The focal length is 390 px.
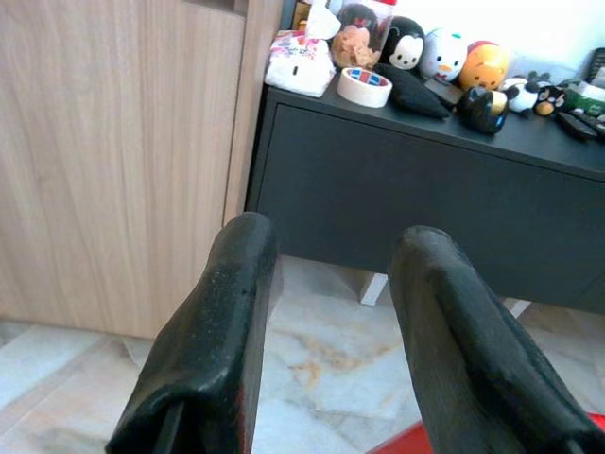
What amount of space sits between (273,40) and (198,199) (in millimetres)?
285

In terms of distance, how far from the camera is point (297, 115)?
2.023ft

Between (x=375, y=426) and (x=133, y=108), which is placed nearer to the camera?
(x=133, y=108)

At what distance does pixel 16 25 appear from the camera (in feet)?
1.287

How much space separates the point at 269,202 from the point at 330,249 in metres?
0.167

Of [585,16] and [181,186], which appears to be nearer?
[181,186]

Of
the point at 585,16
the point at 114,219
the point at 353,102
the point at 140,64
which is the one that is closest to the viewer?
the point at 140,64

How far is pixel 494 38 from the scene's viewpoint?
3.026 feet

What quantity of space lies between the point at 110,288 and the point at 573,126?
98.2cm

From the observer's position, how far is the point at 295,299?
1023 mm

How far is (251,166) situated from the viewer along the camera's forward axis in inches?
26.70

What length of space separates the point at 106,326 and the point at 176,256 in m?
0.264

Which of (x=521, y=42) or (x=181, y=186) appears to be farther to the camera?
(x=521, y=42)

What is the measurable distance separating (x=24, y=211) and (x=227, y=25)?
0.410 m

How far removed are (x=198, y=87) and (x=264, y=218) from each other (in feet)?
1.218

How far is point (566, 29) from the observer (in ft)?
2.979

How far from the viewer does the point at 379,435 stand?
79.6 cm

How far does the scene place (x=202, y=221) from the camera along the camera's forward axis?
548mm

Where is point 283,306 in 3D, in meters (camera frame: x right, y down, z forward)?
(-0.052, 0.214, 0.995)

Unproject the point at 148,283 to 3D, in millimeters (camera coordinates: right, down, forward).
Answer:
(-258, 98, 639)

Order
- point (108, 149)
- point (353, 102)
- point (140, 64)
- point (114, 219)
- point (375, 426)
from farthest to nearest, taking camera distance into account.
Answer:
point (375, 426) > point (353, 102) > point (114, 219) > point (108, 149) > point (140, 64)

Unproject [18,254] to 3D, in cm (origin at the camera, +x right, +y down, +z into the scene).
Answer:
(-45.6, 4.9, 60.9)

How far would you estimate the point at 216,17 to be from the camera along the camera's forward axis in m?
0.378
